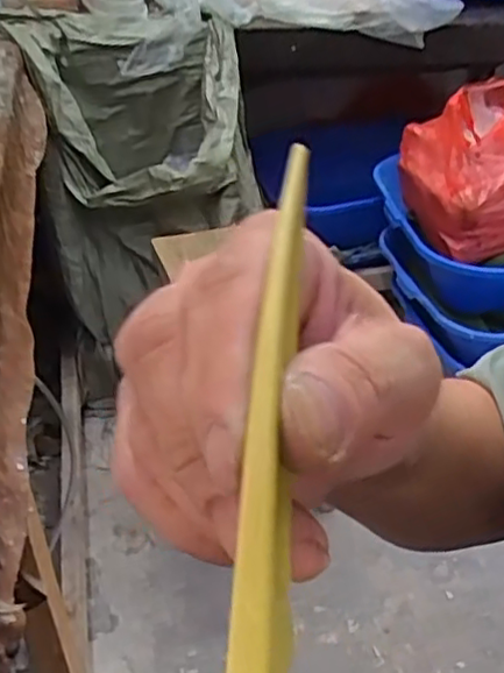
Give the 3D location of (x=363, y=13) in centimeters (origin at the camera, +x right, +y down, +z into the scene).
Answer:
(21.6, -61.6, 147.1)

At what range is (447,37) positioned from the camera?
1537 mm

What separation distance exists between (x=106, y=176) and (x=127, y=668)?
85.7 centimetres

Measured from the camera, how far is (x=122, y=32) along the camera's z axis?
1.449 meters

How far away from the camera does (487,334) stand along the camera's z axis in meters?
1.365

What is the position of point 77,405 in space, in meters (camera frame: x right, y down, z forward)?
(-0.332, 0.134, 1.447)

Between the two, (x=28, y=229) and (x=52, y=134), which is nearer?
(x=28, y=229)

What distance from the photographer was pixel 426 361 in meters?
0.175

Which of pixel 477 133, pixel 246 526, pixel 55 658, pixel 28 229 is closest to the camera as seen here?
pixel 246 526

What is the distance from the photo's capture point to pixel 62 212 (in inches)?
55.51

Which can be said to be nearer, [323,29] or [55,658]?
[55,658]

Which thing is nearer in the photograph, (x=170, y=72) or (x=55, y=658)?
(x=55, y=658)

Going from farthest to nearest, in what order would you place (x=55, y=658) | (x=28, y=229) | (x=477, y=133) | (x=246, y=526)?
1. (x=477, y=133)
2. (x=28, y=229)
3. (x=55, y=658)
4. (x=246, y=526)

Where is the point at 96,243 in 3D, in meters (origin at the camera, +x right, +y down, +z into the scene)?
(-0.298, -0.175, 1.483)

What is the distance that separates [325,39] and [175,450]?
1453 mm

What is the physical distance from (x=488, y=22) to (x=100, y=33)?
764mm

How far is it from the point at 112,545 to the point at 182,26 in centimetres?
94.7

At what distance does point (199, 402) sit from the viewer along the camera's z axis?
140mm

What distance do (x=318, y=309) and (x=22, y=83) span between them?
1192 mm

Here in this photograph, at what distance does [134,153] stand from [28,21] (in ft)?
0.931

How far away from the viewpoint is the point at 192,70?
1.464 m

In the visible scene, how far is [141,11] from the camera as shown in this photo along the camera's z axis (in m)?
1.455

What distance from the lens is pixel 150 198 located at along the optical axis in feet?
4.344
